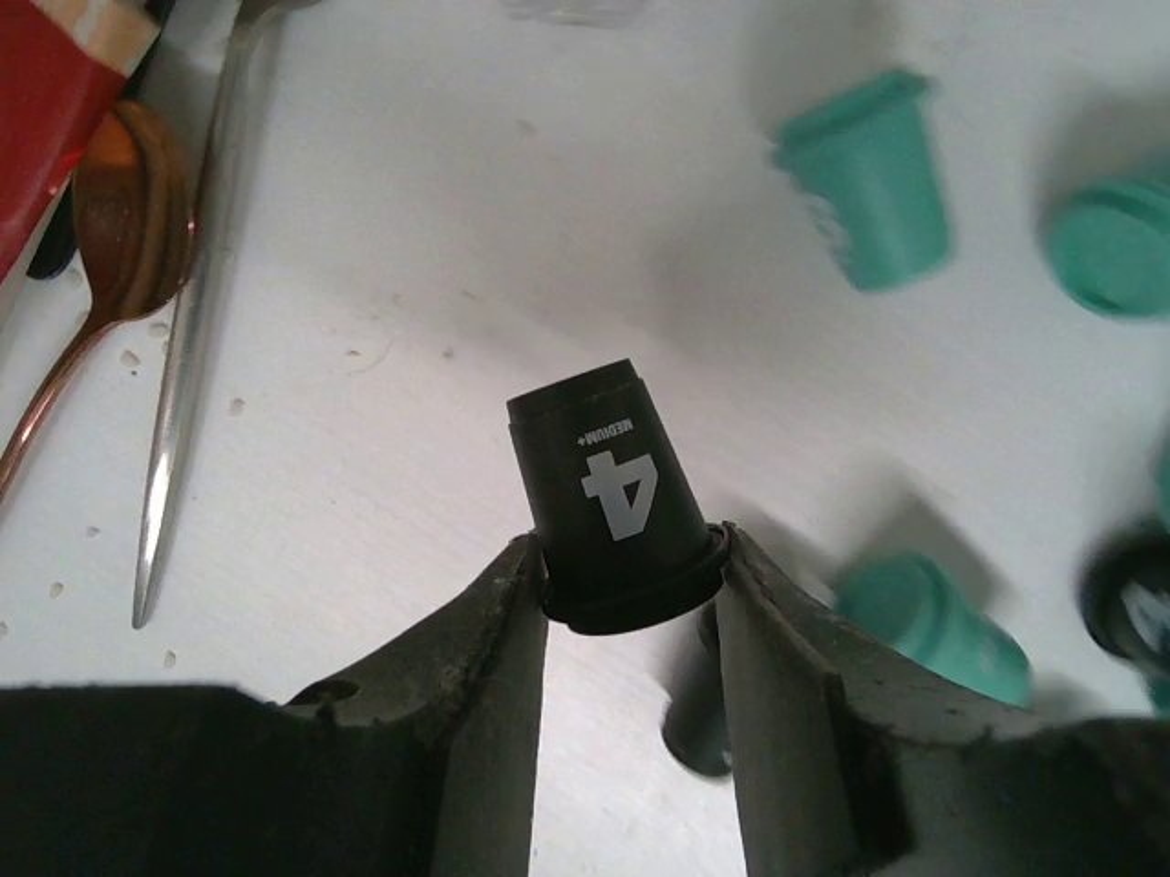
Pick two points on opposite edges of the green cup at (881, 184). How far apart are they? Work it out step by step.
True size ≈ 4.3 cm
Edges: (837, 96), (924, 271)
Apparent size = √((924 - 837)² + (271 - 96)²) = 195 px
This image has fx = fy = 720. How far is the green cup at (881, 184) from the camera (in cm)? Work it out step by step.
Depth = focal length · true size / apparent size = 720 · 4.3 / 195 = 15.9 cm
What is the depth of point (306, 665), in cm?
20.7
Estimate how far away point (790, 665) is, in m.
0.086
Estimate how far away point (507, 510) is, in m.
0.196
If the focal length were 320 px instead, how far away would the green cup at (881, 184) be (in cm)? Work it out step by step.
Depth = focal length · true size / apparent size = 320 · 4.3 / 195 = 7.1 cm
